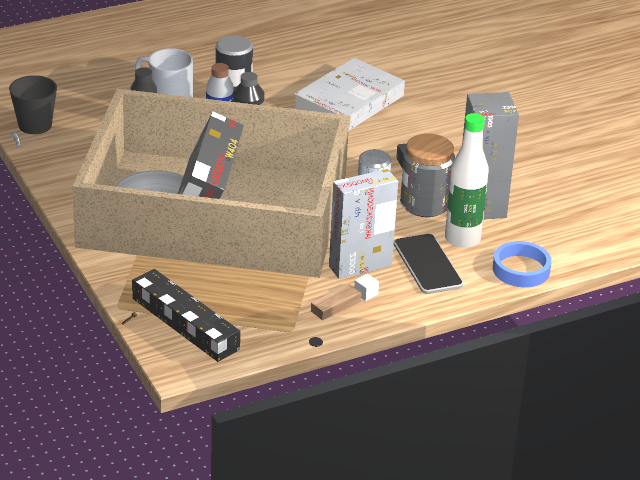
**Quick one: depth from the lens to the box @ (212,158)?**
3.08 m

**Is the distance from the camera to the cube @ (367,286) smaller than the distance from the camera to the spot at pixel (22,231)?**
Yes

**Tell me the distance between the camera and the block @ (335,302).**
3.00 m

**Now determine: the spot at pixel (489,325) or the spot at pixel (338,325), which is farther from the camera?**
The spot at pixel (489,325)

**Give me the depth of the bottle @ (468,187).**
3.09 m

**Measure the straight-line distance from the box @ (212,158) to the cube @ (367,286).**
0.33 m

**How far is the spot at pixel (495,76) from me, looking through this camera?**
3.60 m

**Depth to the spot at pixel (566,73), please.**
3.62 m

